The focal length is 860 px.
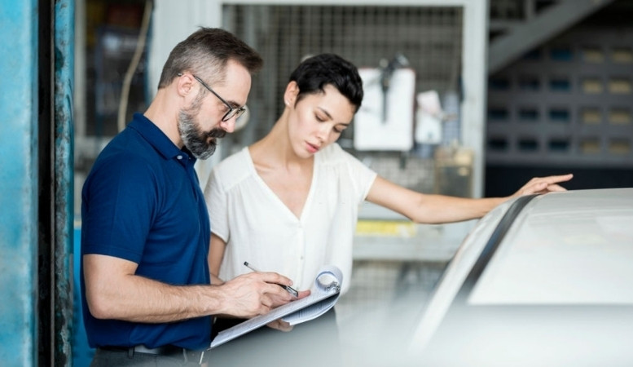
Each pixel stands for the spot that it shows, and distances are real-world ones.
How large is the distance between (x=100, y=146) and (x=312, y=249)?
267cm

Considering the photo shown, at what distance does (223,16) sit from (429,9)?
1174mm

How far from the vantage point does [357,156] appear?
4.93 meters

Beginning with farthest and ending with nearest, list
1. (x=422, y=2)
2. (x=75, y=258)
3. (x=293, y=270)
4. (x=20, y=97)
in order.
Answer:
(x=422, y=2)
(x=75, y=258)
(x=293, y=270)
(x=20, y=97)

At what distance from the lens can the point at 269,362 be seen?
307cm

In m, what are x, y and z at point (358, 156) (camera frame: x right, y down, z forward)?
(0.24, -0.15, 4.93)

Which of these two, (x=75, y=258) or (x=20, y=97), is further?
(x=75, y=258)

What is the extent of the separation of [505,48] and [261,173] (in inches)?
184

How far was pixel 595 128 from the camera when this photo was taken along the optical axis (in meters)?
8.14

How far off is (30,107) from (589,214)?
4.69 feet

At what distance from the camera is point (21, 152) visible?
2.18m

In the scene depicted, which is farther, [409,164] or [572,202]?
[409,164]

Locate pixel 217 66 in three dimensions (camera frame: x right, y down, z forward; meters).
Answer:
(-0.28, -0.32, 2.38)

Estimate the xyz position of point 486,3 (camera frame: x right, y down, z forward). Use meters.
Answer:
(0.97, -1.02, 4.89)

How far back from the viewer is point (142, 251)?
2174 mm

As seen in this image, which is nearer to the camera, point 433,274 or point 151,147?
point 151,147

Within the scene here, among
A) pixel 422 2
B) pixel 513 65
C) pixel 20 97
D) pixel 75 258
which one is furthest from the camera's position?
pixel 513 65

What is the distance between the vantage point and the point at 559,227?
2.03 metres

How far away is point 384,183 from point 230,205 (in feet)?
2.02

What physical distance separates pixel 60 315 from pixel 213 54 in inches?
32.7

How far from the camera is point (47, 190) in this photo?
7.57 feet

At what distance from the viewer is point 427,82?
193 inches

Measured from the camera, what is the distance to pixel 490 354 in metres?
1.72
